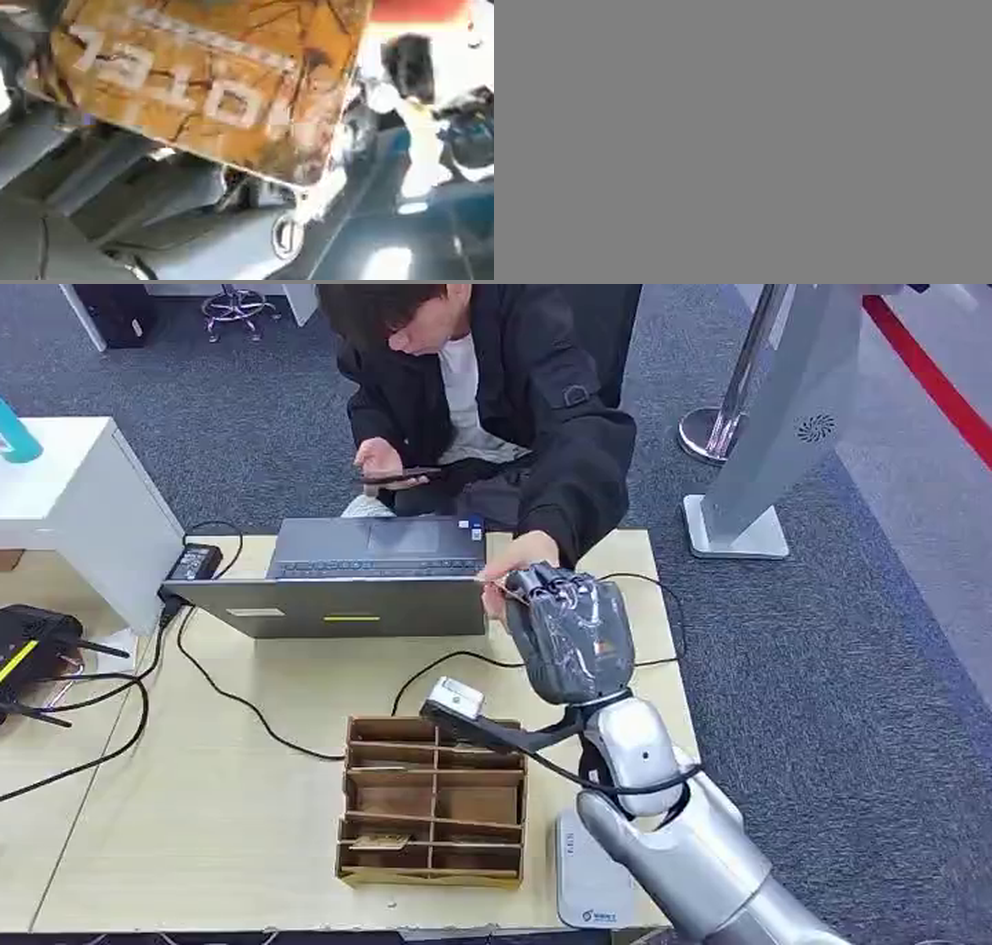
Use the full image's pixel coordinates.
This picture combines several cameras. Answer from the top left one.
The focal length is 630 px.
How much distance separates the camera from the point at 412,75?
188.8cm

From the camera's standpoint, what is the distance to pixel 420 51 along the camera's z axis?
1.872 meters

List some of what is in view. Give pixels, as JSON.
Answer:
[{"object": "card", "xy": [235, 51]}]

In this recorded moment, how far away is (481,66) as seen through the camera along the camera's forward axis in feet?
5.926

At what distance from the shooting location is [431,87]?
1853mm
